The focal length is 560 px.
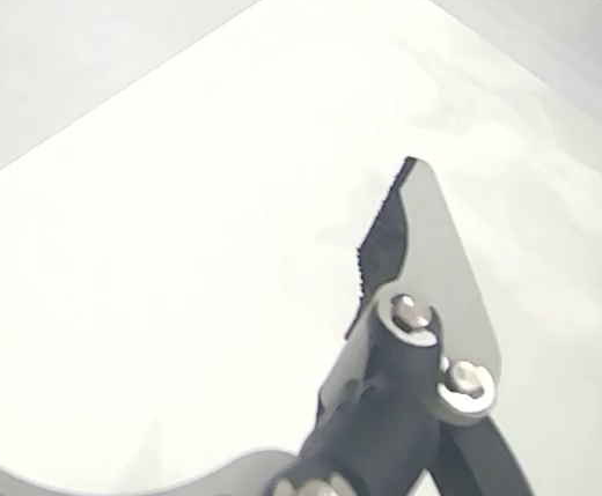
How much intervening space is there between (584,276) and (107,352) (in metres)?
0.446

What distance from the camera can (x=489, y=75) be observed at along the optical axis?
2.301 feet

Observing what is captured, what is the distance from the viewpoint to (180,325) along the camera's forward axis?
36.3 cm

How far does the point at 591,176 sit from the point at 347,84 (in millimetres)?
289

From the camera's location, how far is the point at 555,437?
482 mm

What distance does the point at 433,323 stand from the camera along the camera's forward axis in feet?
0.322

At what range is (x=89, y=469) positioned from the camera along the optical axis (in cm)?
29.7

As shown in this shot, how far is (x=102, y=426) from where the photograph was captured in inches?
12.20

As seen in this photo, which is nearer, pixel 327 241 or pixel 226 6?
pixel 327 241

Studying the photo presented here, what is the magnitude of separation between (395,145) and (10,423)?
41.0cm

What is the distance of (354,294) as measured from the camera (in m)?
0.449

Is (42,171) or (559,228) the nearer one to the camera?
(42,171)

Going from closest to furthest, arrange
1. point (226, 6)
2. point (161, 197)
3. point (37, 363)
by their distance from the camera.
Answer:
point (37, 363)
point (161, 197)
point (226, 6)

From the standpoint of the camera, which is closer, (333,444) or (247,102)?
(333,444)

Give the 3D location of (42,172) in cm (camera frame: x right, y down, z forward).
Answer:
(-17.5, -4.8, 35.7)

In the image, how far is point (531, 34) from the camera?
7.313 feet

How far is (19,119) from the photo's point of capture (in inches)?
41.06

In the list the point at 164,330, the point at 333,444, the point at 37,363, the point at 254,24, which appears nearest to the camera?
the point at 333,444

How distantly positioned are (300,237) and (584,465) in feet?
0.816

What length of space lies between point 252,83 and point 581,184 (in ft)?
1.211

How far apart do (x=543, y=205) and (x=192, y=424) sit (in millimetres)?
429

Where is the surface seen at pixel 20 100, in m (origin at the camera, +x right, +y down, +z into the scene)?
(-0.585, -0.306, 1.067)

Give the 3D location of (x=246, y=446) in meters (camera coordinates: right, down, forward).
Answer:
(-0.033, 0.114, 0.351)
